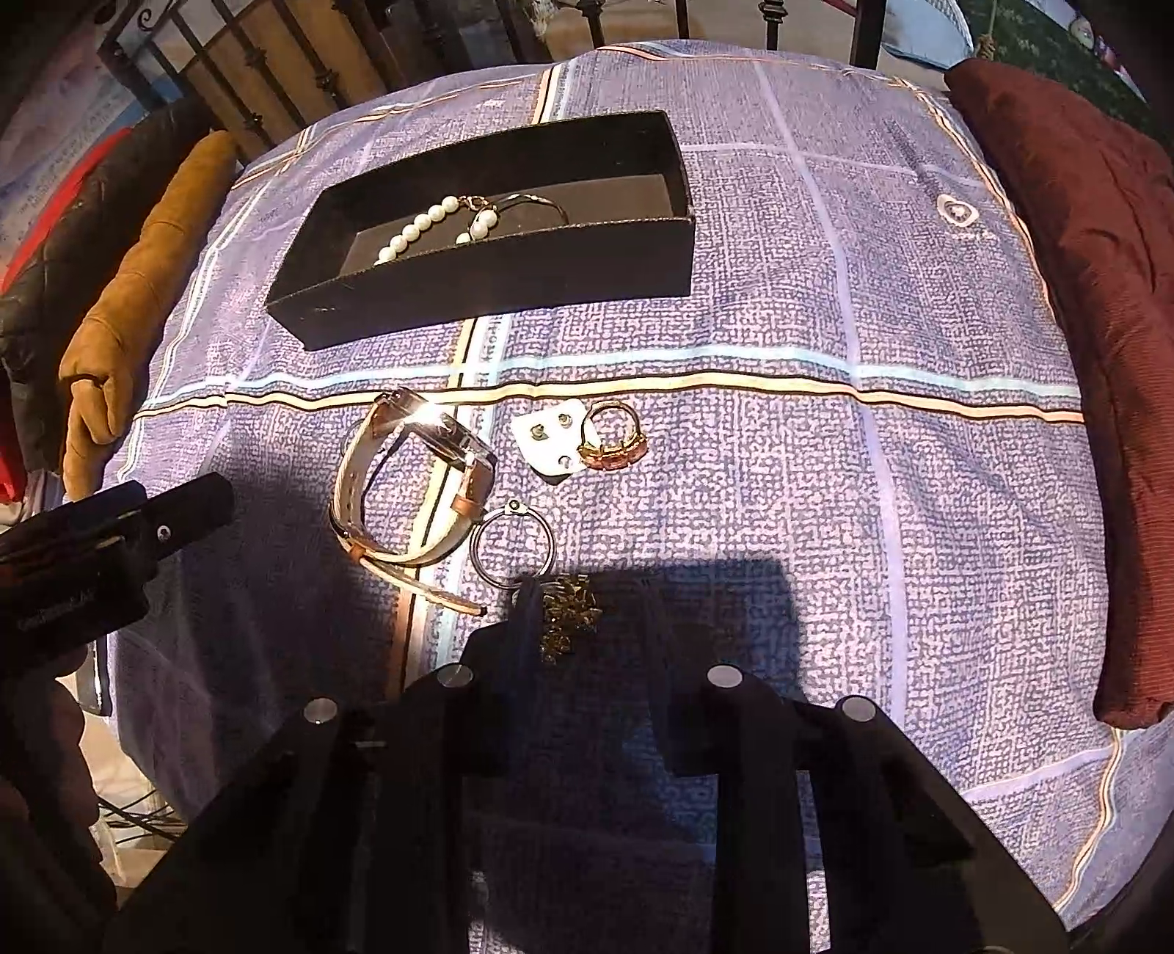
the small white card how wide 2.2 cm.
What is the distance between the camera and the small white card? 15.8 cm.
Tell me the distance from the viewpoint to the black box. 20.2 cm.
